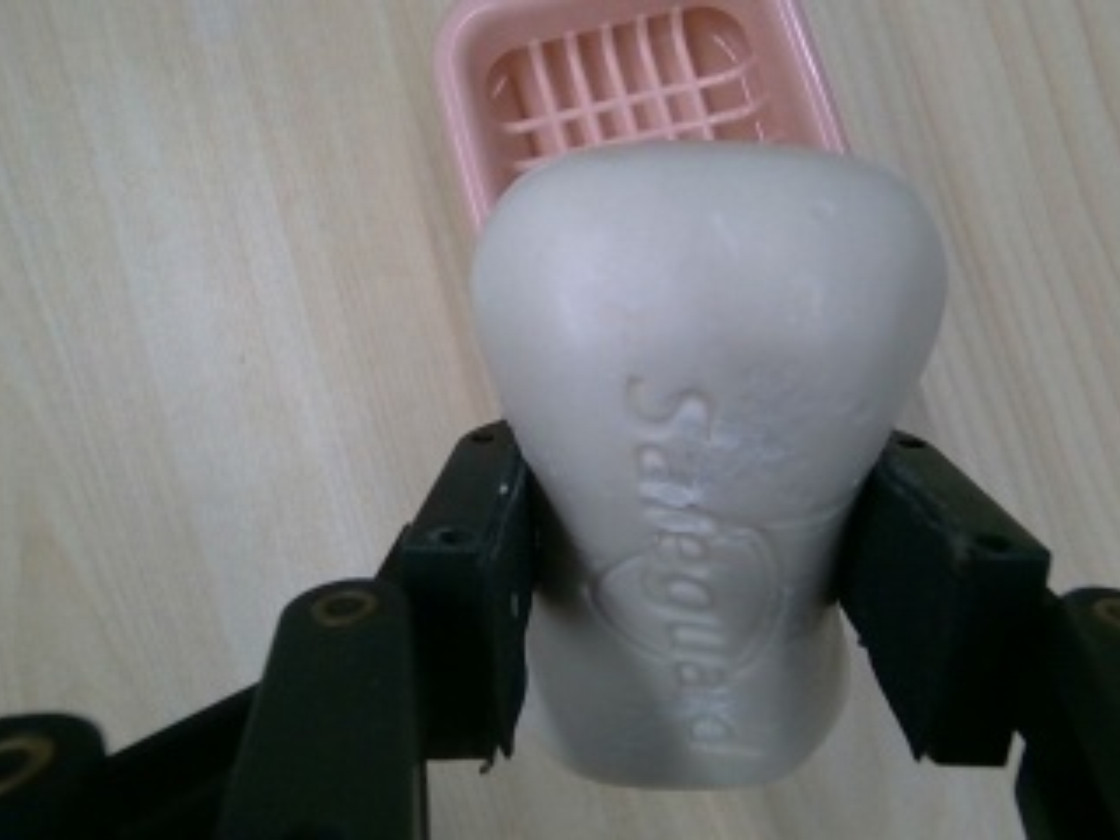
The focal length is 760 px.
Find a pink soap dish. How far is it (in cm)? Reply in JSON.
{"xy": [642, 82], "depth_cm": 17.9}
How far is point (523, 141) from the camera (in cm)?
17.0
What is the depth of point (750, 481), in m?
0.075
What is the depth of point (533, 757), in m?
0.185
